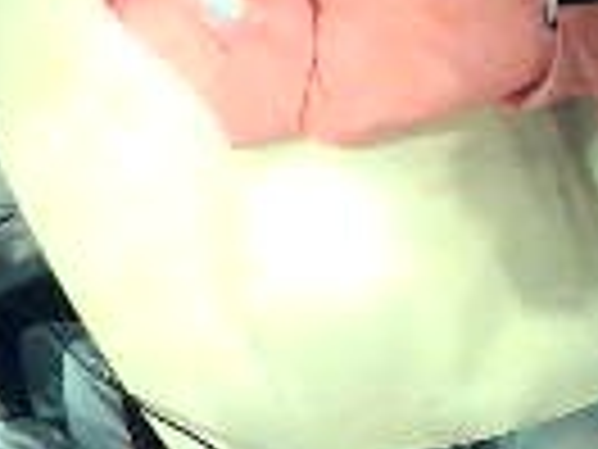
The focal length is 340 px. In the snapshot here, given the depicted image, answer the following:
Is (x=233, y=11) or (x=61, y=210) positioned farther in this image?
(x=61, y=210)

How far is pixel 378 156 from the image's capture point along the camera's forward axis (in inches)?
7.44

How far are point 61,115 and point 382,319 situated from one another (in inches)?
12.60

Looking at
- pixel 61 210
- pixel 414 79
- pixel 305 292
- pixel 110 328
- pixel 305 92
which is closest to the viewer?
pixel 414 79

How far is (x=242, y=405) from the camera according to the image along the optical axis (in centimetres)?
28.9

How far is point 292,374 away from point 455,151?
0.637 feet

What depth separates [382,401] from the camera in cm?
23.6

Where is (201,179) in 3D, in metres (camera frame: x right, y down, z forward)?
(-0.067, -0.032, 0.229)

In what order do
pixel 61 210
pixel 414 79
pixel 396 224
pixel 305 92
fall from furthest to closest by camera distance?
1. pixel 61 210
2. pixel 396 224
3. pixel 305 92
4. pixel 414 79

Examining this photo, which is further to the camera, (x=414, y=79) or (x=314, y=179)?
(x=314, y=179)

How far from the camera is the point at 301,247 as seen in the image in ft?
0.72

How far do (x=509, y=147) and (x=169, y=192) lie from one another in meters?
0.22

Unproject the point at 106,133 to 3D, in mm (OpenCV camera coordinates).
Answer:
(-156, -78, 244)

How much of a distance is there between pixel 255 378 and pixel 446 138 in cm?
22.8

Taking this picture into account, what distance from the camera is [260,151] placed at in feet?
0.69

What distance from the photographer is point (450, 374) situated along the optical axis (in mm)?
213

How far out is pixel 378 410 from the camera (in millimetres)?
240

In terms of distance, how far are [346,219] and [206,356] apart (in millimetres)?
181

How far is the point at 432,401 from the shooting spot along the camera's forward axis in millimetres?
223

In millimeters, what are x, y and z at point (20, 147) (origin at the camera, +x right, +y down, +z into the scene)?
(-308, -91, 292)

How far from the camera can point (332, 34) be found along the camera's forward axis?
0.447 ft

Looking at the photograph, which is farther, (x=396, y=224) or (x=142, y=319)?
(x=142, y=319)

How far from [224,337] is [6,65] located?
0.38 meters
